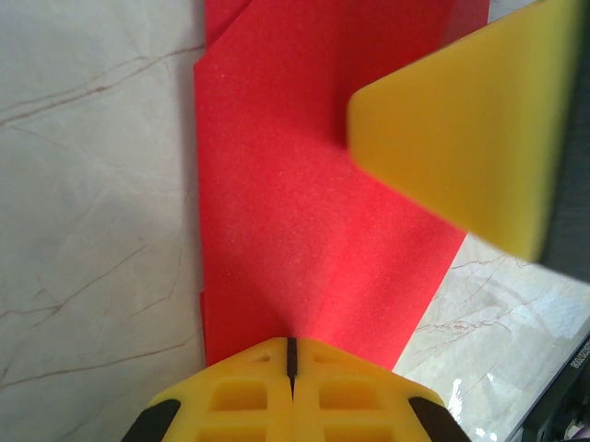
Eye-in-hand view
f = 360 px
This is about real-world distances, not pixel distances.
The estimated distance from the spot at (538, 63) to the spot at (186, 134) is 5.4 cm.
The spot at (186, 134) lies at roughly 6.5 cm from the camera.
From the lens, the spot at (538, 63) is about 4.3 cm away.
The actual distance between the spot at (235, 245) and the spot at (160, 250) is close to 1.5 cm.
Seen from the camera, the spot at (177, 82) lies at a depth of 6.2 cm.
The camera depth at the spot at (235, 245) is 7.5 cm.
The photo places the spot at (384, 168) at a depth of 6.9 cm.
